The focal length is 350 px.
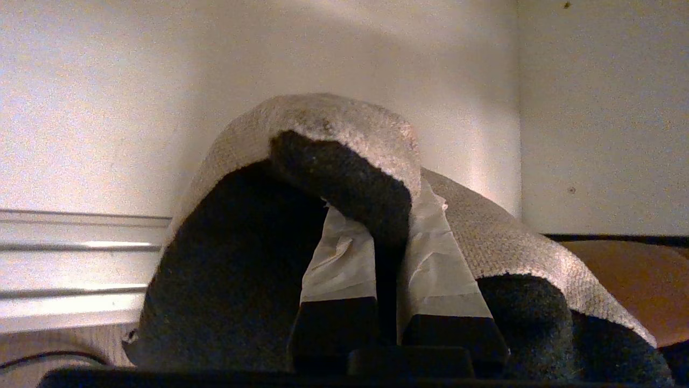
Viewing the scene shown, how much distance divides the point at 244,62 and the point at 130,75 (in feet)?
0.528

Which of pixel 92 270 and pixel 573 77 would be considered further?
pixel 573 77

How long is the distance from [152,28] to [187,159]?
190 mm

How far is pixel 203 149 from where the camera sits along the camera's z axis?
19.18 inches

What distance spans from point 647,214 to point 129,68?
2.304ft

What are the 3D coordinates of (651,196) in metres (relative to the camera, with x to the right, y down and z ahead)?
(0.396, -0.002, 0.449)

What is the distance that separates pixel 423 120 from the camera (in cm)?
70.7

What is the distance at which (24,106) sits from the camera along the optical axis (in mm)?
394

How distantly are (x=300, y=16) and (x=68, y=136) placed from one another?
15.95 inches

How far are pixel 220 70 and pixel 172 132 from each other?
0.401 ft

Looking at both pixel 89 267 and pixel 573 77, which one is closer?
pixel 89 267

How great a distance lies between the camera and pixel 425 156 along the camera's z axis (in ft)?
2.289

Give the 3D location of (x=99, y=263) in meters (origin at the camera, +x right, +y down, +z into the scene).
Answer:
(-0.286, 0.076, 0.406)

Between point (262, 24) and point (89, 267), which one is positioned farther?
point (262, 24)

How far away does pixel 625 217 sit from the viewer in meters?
0.473

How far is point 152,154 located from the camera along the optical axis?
453mm

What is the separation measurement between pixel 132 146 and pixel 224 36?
220 millimetres

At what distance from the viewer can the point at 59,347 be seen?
42.1 cm

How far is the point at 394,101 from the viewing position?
0.683m

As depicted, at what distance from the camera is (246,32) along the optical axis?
556mm

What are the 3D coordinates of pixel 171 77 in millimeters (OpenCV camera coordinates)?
(-241, -167, 484)
